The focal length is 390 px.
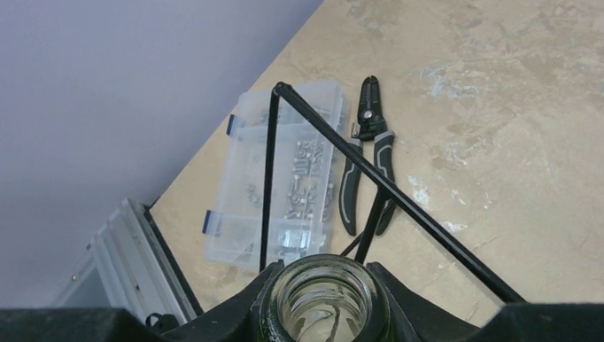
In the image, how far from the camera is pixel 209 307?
44.5cm

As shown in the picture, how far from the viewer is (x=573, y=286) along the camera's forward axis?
0.269 m

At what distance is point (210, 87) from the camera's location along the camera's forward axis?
0.547 metres

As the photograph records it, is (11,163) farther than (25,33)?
Yes

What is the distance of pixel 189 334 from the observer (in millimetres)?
73

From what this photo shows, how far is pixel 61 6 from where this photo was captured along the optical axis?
404 millimetres

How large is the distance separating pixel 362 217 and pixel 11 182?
0.418 metres

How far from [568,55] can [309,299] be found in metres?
0.347

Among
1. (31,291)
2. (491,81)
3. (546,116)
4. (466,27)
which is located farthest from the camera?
(31,291)

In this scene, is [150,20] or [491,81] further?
[150,20]

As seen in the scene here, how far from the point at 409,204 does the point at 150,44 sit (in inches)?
16.86

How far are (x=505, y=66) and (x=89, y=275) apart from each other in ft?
1.956

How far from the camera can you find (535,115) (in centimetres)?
32.4

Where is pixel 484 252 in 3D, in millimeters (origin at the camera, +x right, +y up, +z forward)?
(153, -68, 309)

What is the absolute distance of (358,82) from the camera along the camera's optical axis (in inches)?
17.32

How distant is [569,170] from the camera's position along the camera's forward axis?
295 mm

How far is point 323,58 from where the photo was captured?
0.481 metres

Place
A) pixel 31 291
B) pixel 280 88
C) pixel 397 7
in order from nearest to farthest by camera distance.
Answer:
1. pixel 280 88
2. pixel 397 7
3. pixel 31 291

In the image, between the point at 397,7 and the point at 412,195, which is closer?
the point at 412,195

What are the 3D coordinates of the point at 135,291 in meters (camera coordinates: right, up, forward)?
(-0.214, -0.155, 0.511)

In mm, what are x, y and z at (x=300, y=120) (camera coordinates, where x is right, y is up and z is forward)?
(-1, 54, 419)

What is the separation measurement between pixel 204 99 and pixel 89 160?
0.166m

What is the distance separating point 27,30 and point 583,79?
1.725 feet
